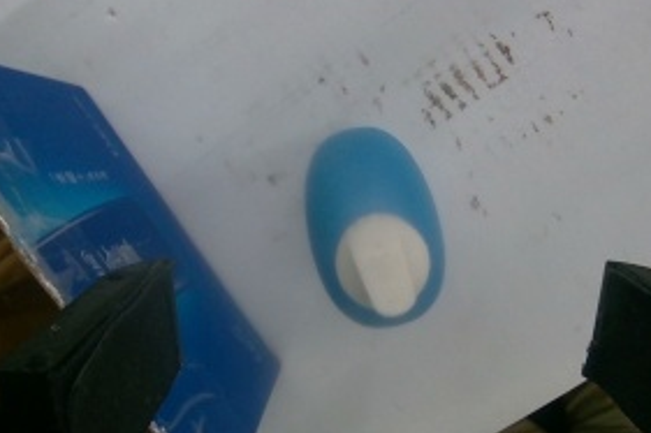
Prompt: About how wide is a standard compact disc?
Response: A standard compact disc is 12 centimetres across.

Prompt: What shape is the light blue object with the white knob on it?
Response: Oval, like an egg

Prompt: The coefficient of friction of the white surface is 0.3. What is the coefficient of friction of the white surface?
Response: The white surface has a coefficient of friction of 0.3.

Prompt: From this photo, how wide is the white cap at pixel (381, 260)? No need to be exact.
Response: Just about 34 millimeters.

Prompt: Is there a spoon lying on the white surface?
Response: No, there is no spoon on the white surface.

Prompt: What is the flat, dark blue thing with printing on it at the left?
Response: A printed box or package

